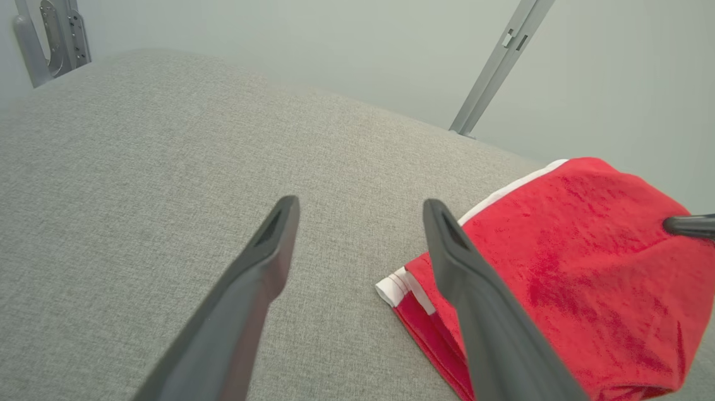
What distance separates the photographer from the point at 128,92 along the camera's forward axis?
30.6cm

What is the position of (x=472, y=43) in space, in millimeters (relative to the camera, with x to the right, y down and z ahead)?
(248, -339, 651)

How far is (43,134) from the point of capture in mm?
236

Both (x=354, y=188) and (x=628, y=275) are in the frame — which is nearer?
(x=628, y=275)

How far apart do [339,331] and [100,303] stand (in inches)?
5.59

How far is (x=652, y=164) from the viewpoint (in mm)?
812

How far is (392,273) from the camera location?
0.766 ft

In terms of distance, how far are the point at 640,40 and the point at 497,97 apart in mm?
299

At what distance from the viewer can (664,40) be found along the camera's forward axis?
0.617m

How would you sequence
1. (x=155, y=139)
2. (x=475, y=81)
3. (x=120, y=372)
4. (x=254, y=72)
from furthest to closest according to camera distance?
(x=475, y=81) → (x=254, y=72) → (x=155, y=139) → (x=120, y=372)

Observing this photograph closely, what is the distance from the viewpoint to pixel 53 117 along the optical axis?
254 mm

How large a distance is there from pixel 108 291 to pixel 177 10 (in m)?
0.693

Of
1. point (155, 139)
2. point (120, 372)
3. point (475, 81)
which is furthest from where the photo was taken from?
point (475, 81)

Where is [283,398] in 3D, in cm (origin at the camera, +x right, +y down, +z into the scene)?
(-4.0, 10.9, 16.7)

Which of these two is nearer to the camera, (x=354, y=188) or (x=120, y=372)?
(x=120, y=372)

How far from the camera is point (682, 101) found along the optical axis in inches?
27.38

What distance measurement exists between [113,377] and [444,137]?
425 millimetres

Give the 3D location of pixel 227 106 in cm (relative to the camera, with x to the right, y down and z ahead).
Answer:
(-14.3, -10.4, 33.0)

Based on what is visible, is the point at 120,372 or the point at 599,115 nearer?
the point at 120,372

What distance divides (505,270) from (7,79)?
98.0 cm

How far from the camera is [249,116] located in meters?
0.327

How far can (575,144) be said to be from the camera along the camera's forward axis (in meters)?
0.797

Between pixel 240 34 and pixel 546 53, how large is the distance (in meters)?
0.673
